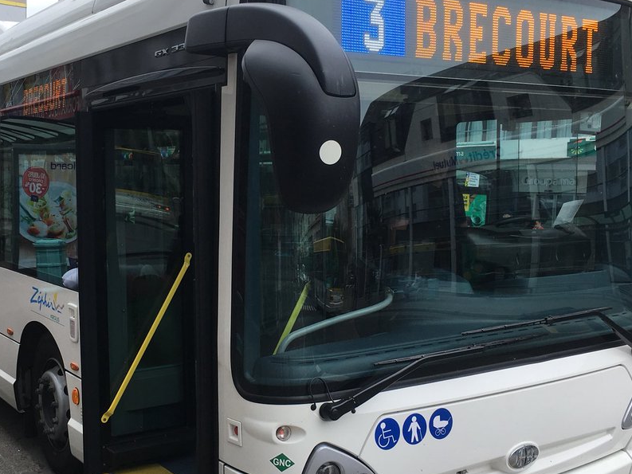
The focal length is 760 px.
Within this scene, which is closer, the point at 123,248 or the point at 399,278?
the point at 399,278

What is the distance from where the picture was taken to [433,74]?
312 cm

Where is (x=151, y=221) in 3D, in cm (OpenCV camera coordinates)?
(-91, -9, 417)

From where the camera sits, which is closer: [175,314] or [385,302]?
[385,302]

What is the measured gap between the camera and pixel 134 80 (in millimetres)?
3686

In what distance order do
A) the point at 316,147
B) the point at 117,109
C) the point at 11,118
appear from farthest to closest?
1. the point at 11,118
2. the point at 117,109
3. the point at 316,147

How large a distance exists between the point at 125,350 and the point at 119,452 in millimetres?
555

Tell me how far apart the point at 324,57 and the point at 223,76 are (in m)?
0.70

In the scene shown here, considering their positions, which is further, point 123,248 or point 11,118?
point 11,118

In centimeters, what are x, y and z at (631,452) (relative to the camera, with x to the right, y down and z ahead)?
(151, 104, 380)

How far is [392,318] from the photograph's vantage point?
304cm

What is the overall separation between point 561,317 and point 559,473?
70 centimetres

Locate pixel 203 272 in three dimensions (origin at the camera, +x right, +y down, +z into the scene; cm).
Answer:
(-46, 14, 312)

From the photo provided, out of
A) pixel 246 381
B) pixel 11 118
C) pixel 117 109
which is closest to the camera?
pixel 246 381

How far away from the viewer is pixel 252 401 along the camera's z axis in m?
2.87

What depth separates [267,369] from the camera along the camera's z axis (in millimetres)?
2859

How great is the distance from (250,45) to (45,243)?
2654 millimetres

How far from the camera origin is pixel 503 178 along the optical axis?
10.9 ft

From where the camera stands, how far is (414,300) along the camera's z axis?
3.10 metres

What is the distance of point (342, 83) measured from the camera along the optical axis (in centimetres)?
243

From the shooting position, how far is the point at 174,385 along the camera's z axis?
4394 millimetres

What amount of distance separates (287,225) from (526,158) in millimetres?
1178

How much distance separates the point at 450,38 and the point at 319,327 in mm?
1300
